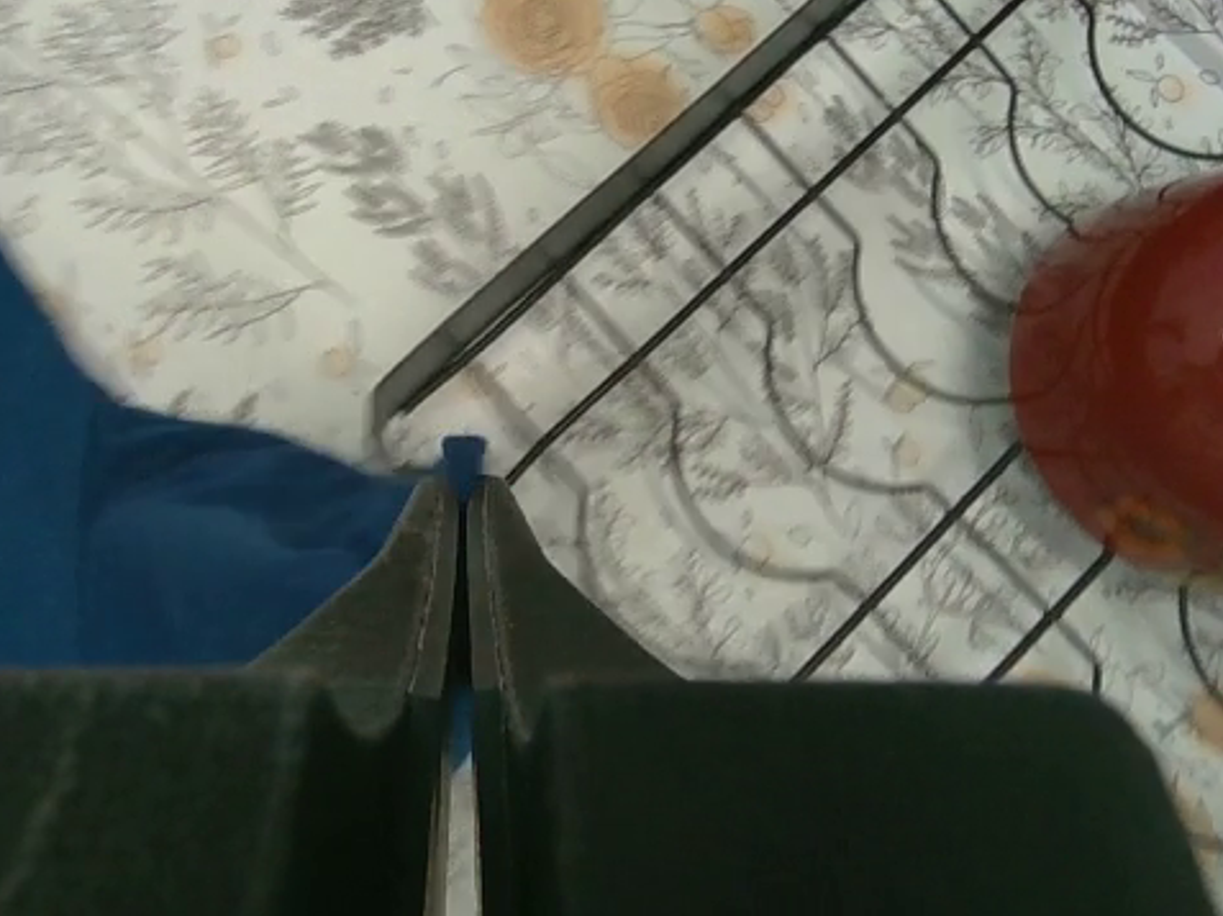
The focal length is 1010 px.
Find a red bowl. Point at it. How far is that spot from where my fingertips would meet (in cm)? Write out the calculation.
Where the fingertips would meet: pixel (465, 502), depth ≈ 14.9 cm
Red bowl: pixel (1167, 375), depth ≈ 24.0 cm
Forward = object depth − fingertip depth = 24.0 − 14.9 = 9.1 cm
Right of the fingertips ≈ 16.8 cm
Down from the fingertips ≈ -1.8 cm
Straight-line distance = √(forward² + right² + down²) = √(9.1² + 16.8² + (-1.8)²) = 19.2 cm
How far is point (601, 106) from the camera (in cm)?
31.5
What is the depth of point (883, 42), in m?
0.319
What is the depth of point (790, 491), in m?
0.296
